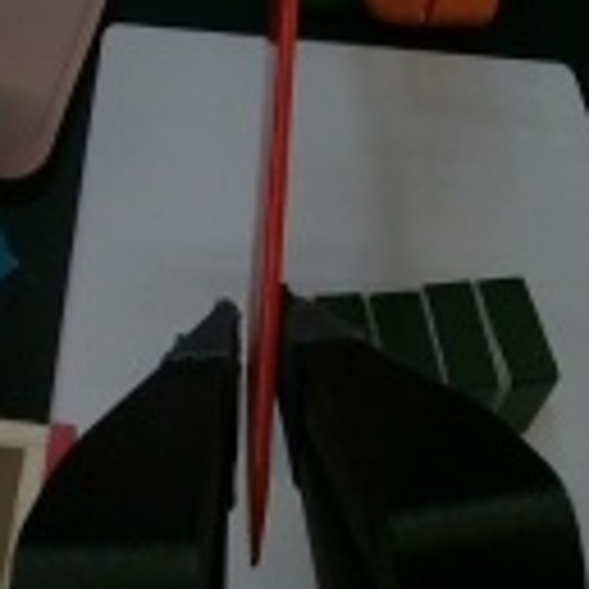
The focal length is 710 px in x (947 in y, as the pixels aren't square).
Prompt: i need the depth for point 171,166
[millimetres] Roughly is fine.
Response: 297 mm

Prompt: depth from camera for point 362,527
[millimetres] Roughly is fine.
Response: 89 mm

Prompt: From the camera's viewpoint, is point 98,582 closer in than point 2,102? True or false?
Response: true

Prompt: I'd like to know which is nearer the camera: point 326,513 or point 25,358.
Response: point 326,513

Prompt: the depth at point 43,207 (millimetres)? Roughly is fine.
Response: 288 mm

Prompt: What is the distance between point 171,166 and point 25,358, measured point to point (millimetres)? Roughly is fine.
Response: 86 mm

